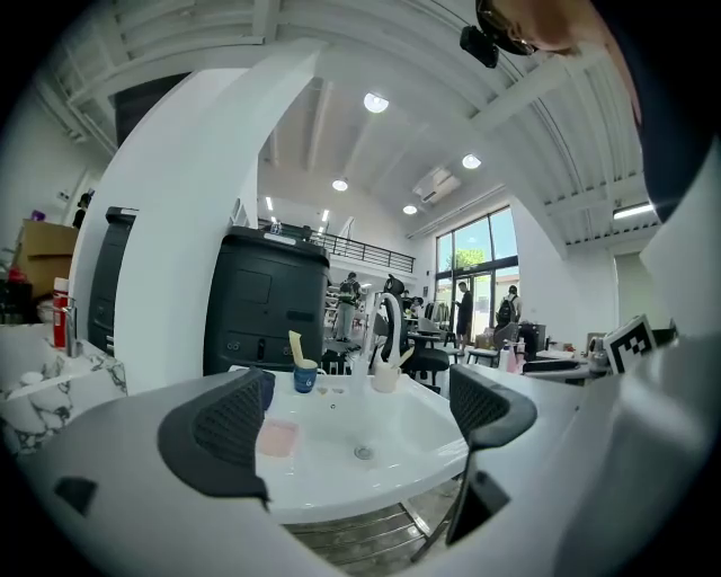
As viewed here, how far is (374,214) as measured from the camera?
609.9cm

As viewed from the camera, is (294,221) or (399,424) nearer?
(399,424)

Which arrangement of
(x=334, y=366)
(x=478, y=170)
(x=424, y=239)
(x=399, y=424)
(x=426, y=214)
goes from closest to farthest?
(x=399, y=424) → (x=334, y=366) → (x=478, y=170) → (x=426, y=214) → (x=424, y=239)

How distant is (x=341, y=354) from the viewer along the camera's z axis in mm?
1216

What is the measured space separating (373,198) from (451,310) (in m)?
4.840

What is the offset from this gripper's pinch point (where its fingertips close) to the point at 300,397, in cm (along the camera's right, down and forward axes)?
(-19.2, 27.3, 33.8)

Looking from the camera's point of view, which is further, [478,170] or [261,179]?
[261,179]

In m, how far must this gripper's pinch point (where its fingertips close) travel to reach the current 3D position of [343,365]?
1.176

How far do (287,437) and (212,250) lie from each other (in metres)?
0.608

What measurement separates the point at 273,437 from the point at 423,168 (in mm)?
6022

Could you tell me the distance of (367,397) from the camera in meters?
0.512

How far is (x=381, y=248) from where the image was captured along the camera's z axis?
6299mm

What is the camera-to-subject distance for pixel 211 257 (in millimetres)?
470

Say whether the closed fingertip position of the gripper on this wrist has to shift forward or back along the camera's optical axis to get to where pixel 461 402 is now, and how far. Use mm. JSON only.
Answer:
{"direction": "back", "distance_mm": 42}

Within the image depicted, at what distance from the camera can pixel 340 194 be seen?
5501mm

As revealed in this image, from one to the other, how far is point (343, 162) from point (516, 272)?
19.779 ft

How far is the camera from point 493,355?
156.4cm

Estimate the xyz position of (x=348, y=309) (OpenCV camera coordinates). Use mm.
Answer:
(-264, 422, 3537)

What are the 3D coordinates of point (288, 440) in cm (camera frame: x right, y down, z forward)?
(-15.4, 32.3, 27.6)

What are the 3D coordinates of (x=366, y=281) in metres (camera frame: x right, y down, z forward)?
(0.195, -0.289, 6.042)

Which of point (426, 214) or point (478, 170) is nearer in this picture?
point (478, 170)

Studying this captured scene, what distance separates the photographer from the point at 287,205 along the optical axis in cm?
517.7

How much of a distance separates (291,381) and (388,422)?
32.9 centimetres

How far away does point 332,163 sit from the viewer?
4.749 m

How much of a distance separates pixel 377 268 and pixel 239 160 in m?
5.678

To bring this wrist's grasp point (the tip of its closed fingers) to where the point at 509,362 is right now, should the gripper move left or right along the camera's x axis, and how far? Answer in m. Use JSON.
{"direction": "right", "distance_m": 0.884}

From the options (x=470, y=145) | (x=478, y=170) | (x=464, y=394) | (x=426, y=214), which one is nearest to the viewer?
(x=464, y=394)
